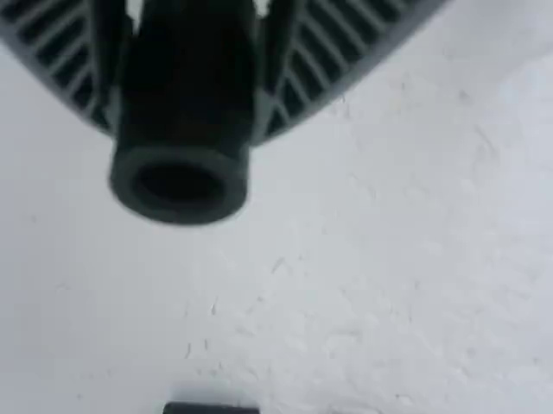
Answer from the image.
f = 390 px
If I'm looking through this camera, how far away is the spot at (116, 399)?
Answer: 25.5 centimetres.
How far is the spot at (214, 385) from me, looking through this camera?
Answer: 25.4 centimetres.
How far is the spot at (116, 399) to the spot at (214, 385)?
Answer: 6.5 centimetres.
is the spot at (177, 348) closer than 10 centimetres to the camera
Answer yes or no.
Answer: No.
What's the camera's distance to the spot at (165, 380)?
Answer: 25.6 centimetres.
